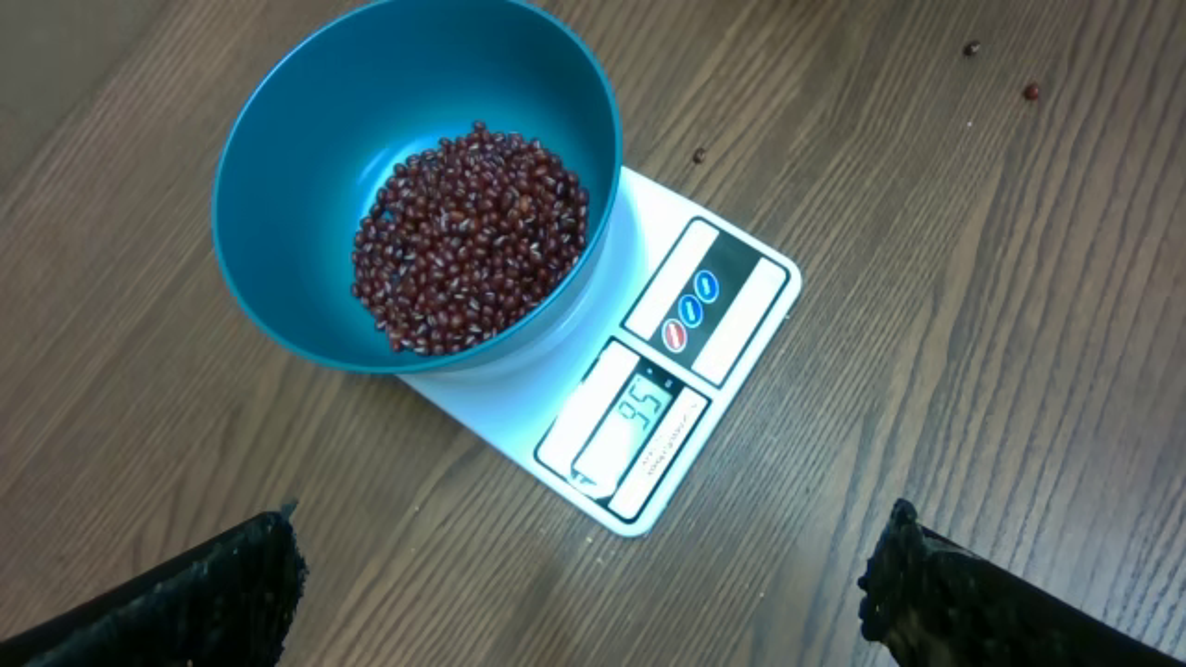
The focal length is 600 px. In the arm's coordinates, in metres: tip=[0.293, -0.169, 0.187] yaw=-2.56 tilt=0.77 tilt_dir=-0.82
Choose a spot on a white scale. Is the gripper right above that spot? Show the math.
White scale: at (714, 304)
Spot straight below the gripper: (660, 533)
Gap right in the picture: about 0.028 m
Gap up in the picture: about 0.103 m
Picture right, in the arm's axes = (cos(yaw), sin(yaw)) = (cos(-2.56), sin(-2.56)) = (-0.836, -0.549)
Picture up, in the arm's axes = (-sin(yaw), cos(yaw)) = (0.549, -0.836)
Move = gap right * picture right + gap up * picture up = 0.028 * (-0.836, -0.549) + 0.103 * (0.549, -0.836) = (0.033, -0.101) m
Goal = tip + move = (0.293, -0.169) + (0.033, -0.101) = (0.326, -0.270) m
Distance to move = sqrt(0.033^2 + (-0.101)^2) = 0.106 m
Lined up (within 0.02 m)? 0.106 >= 0.02, so no
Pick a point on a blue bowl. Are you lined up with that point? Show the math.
Blue bowl: at (297, 167)
Spot straight below the gripper: (660, 533)
Gap right in the picture: about -0.158 m
Gap up in the picture: about 0.158 m
Picture right, in the arm's axes = (cos(yaw), sin(yaw)) = (cos(-2.56), sin(-2.56)) = (-0.836, -0.549)
Picture up, in the arm's axes = (-sin(yaw), cos(yaw)) = (0.549, -0.836)
Move = gap right * picture right + gap up * picture up = -0.158 * (-0.836, -0.549) + 0.158 * (0.549, -0.836) = (0.219, -0.045) m
Goal = tip + move = (0.293, -0.169) + (0.219, -0.045) = (0.512, -0.214) m
Distance to move = sqrt(0.219^2 + (-0.045)^2) = 0.224 m
Lined up (within 0.02 m)? 0.224 >= 0.02, so no
